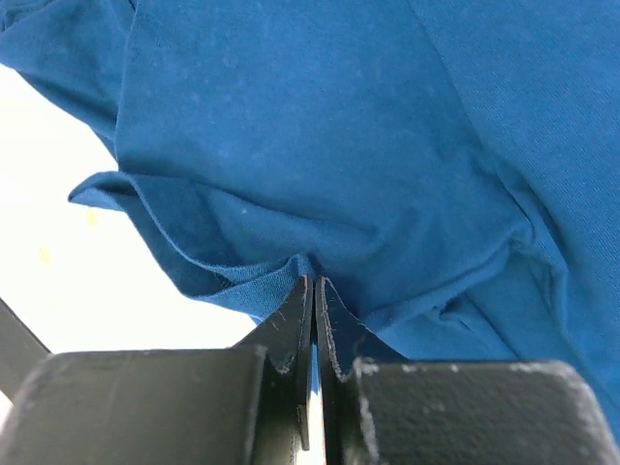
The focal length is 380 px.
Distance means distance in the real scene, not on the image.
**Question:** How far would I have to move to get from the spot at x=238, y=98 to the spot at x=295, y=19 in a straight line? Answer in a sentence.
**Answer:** From the spot at x=238, y=98 to the spot at x=295, y=19 it is 4.1 centimeters.

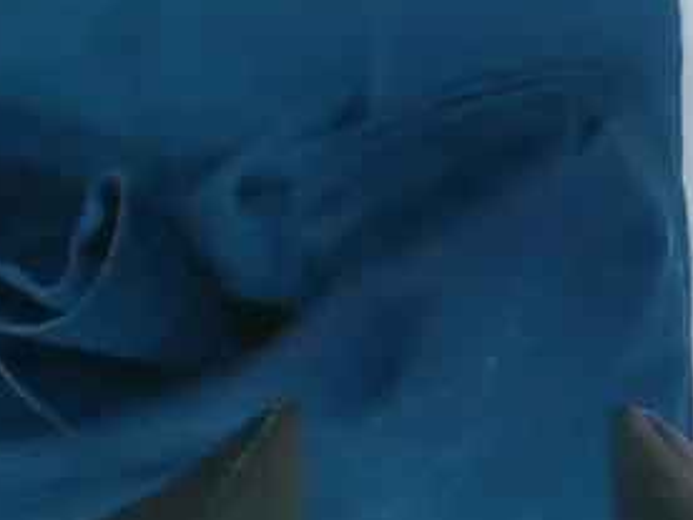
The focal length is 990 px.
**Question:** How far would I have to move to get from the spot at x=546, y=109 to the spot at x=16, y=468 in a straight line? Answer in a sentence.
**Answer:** From the spot at x=546, y=109 to the spot at x=16, y=468 it is 16.1 centimeters.

